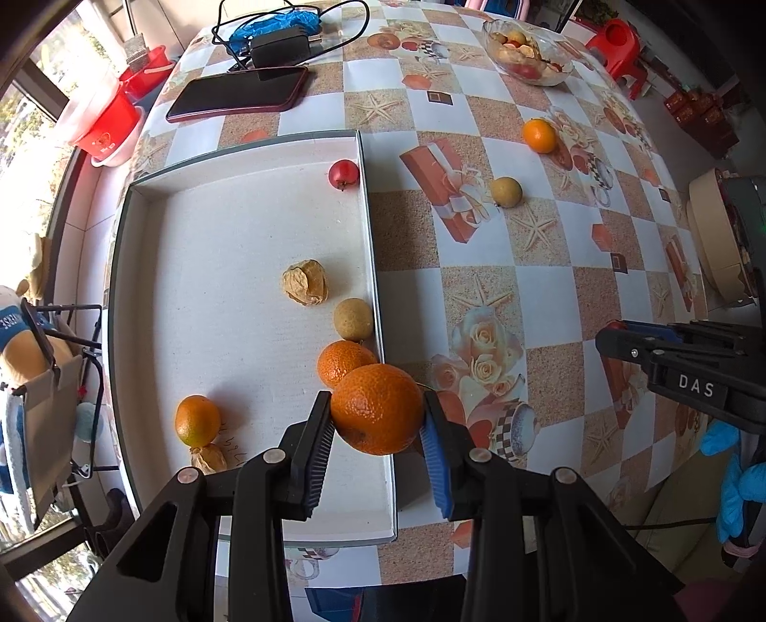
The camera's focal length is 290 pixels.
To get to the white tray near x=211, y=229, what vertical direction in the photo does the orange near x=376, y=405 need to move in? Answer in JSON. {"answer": "up"}
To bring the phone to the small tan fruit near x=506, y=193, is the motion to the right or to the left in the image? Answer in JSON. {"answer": "right"}
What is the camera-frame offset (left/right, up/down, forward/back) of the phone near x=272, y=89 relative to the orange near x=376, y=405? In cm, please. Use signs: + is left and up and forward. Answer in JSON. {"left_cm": 10.6, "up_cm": 26.9, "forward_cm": 11.6}
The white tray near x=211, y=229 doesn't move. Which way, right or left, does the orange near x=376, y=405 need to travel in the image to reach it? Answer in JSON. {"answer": "left"}
